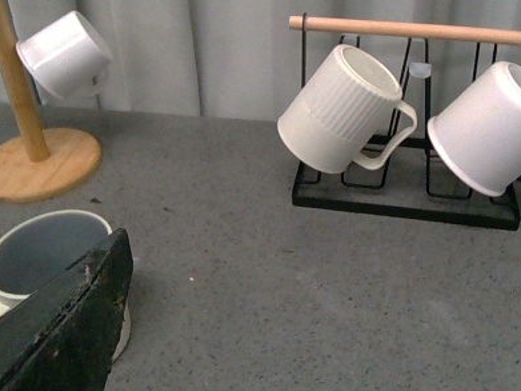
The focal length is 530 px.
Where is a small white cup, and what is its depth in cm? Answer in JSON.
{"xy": [64, 56], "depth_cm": 52.2}
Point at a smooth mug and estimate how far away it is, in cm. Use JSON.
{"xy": [44, 244], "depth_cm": 39.1}
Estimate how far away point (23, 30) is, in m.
0.641
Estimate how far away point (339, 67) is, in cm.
45.9
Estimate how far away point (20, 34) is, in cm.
64.4
